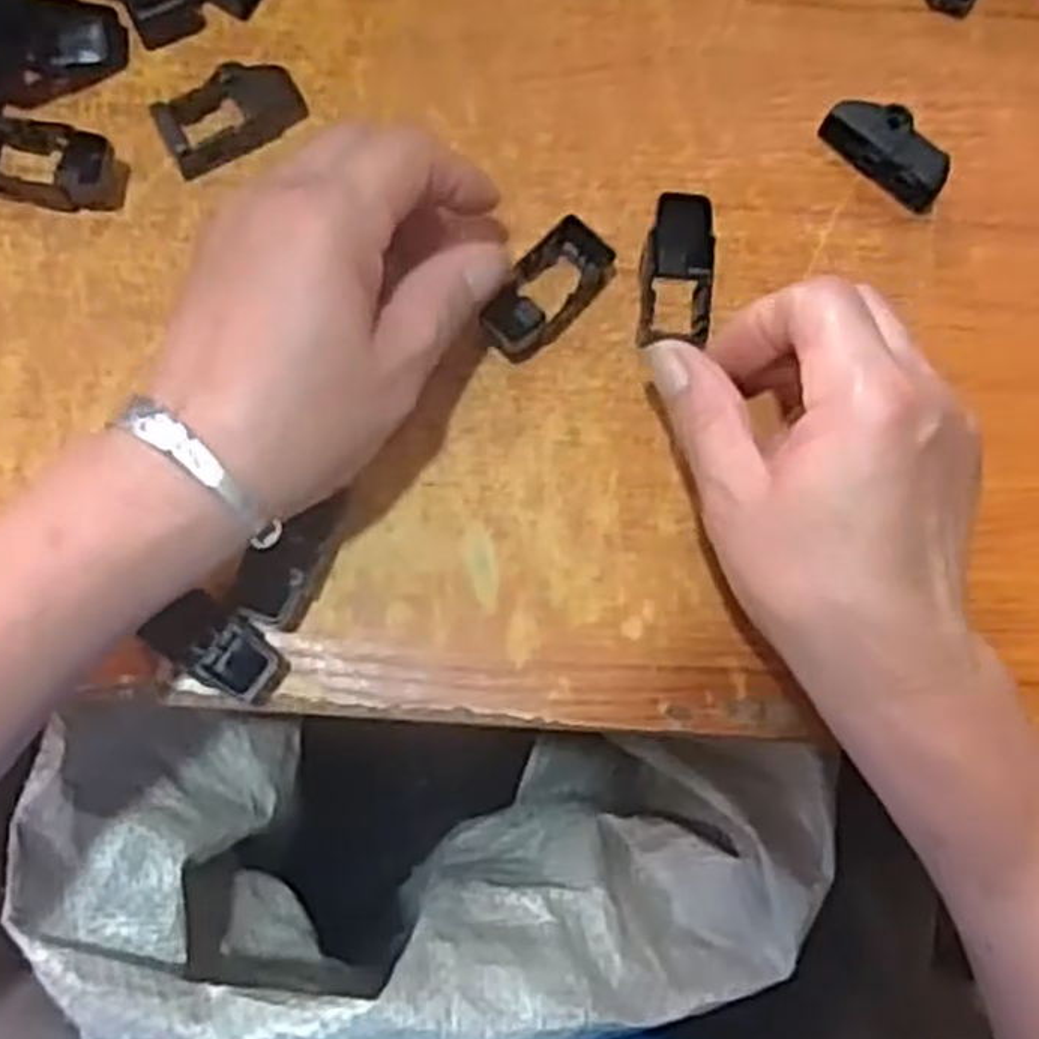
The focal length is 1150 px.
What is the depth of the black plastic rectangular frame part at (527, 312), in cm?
38.9
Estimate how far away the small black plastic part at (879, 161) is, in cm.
40.0
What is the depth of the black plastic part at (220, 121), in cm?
39.3
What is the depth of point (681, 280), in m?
0.383
